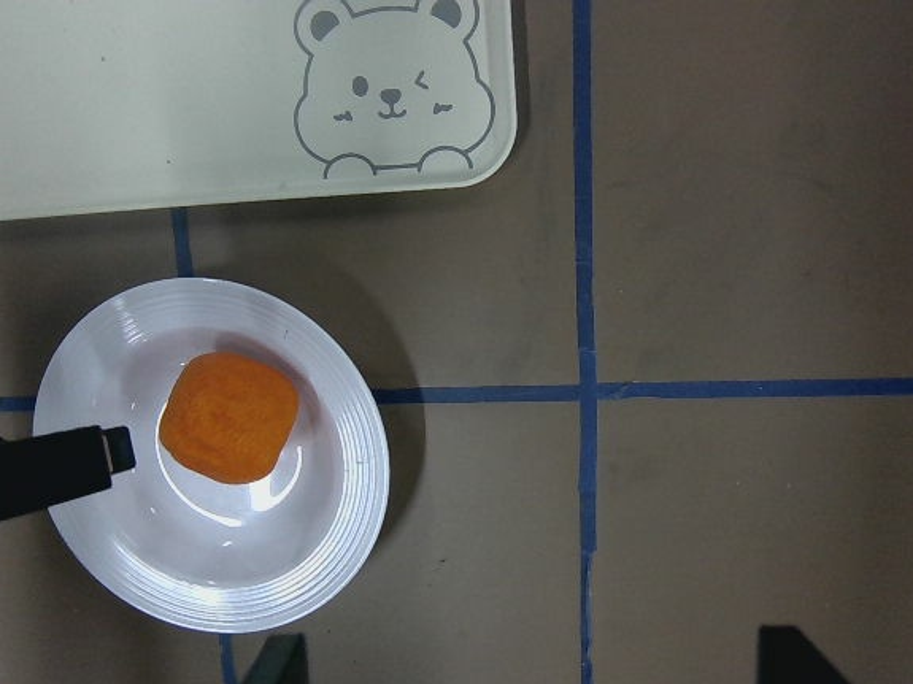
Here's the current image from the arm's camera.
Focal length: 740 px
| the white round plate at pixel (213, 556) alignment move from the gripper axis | 18.0 cm to the left, then 9.0 cm down |
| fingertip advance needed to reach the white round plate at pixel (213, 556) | 30.7 cm |
